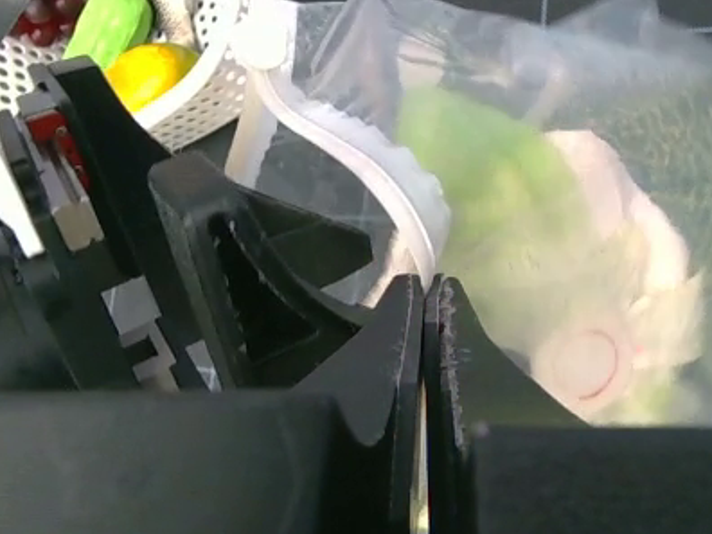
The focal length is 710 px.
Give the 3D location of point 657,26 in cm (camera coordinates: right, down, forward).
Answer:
(16.6, -13.3, 36.3)

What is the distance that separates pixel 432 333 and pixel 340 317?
0.107 ft

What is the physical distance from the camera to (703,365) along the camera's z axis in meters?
0.302

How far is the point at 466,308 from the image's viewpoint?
0.124 m

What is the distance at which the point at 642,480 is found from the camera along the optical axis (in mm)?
32

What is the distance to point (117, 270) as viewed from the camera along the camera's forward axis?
0.648 ft

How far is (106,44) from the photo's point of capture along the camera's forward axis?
0.519 m

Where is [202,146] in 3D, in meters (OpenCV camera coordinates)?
(-0.109, -0.087, 0.515)

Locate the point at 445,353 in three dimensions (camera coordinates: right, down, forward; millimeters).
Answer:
(13, 12, 101)

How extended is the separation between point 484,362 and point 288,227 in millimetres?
141

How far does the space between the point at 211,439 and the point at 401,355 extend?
0.066 meters

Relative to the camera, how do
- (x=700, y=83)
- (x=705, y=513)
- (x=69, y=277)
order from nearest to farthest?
(x=705, y=513) < (x=69, y=277) < (x=700, y=83)

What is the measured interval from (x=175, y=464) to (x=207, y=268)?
0.278ft

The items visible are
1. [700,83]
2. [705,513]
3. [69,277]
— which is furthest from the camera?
[700,83]

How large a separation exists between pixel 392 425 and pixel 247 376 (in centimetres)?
6.6

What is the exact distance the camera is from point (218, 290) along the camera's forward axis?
0.122m

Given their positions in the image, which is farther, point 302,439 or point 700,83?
point 700,83

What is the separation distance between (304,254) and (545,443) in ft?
0.677

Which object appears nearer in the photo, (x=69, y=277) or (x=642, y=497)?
(x=642, y=497)

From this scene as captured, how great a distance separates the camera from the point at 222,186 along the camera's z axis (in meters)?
0.114

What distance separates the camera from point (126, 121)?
0.213 meters

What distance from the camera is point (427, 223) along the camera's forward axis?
0.436 ft

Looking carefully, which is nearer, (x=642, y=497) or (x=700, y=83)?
(x=642, y=497)
